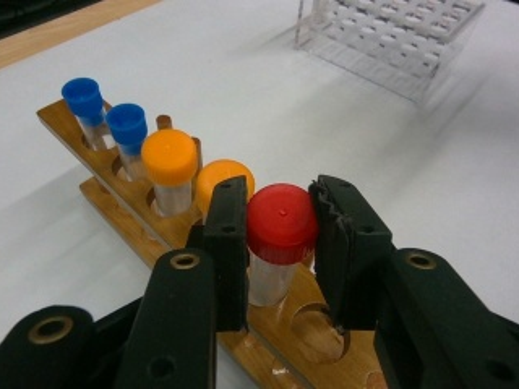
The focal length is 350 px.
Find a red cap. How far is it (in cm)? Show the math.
Pixel: (283, 222)
Opposite edges: (282, 183), (282, 265)
Apparent span = 265 - 183 = 82 px
Physical span ~ 2.1 cm
Distance = focal length * physical span / apparent span = 350 * 2.1 / 82 = 9.0 cm
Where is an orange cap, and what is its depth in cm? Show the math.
Pixel: (167, 151)
Opposite edges: (141, 158), (197, 158)
Apparent span = 197 - 141 = 56 px
Physical span ~ 2.1 cm
Distance = focal length * physical span / apparent span = 350 * 2.1 / 56 = 13.1 cm
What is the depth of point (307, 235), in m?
0.090
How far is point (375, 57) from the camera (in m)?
0.349
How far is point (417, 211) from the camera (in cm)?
27.0
